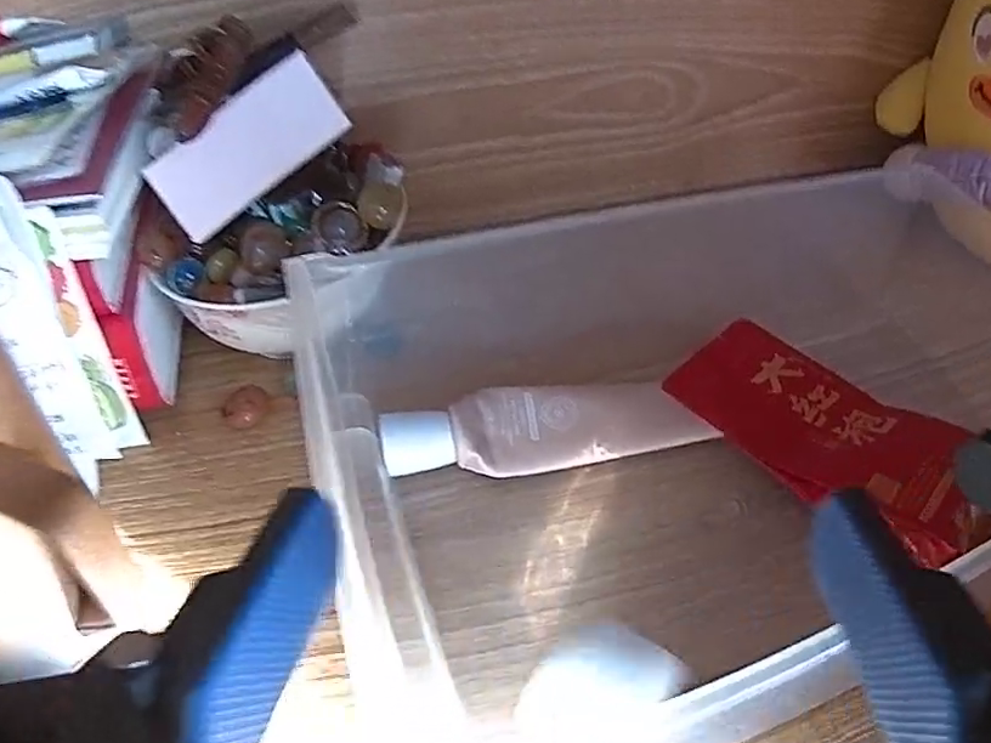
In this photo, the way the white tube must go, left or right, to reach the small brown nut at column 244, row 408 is left.
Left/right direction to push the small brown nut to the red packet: right.
